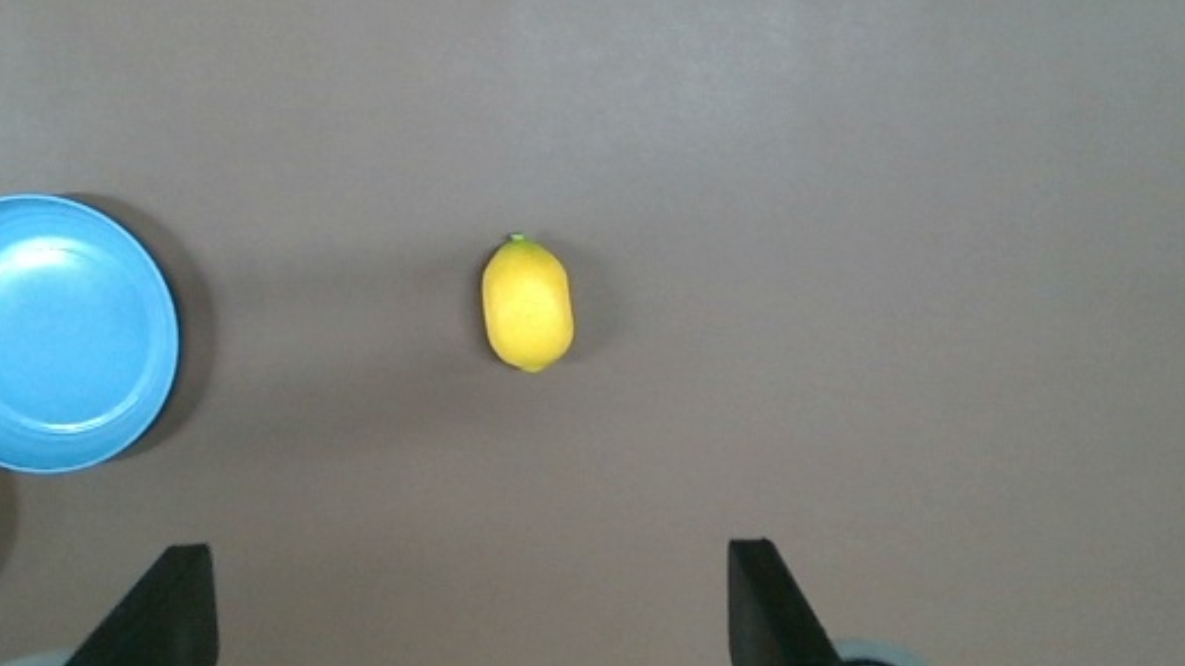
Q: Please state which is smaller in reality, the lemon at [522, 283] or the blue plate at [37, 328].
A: The lemon
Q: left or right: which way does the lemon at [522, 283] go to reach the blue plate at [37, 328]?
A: Left
